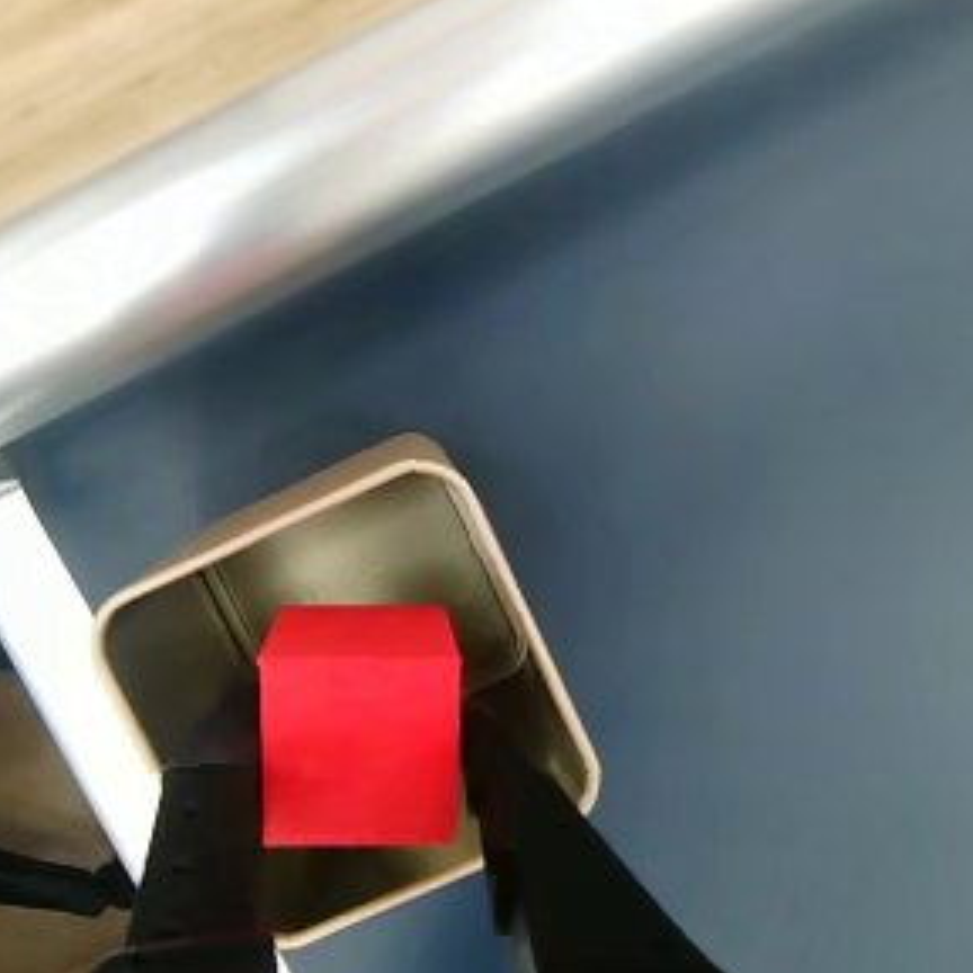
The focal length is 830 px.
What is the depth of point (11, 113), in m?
0.901
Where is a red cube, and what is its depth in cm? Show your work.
Location: (356, 728)
Endpoints: (261, 726), (461, 726)
Size in the image = 461 - 261 = 200 px
Actual size ≈ 3.3 cm
Depth = focal length × actual size / size in the image = 830 × 3.3 / 200 = 13.7 cm
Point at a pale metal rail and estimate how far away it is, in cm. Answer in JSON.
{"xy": [454, 99], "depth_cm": 11.4}
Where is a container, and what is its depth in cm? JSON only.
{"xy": [184, 646], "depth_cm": 17.7}
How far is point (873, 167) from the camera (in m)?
0.198
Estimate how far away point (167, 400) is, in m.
0.212
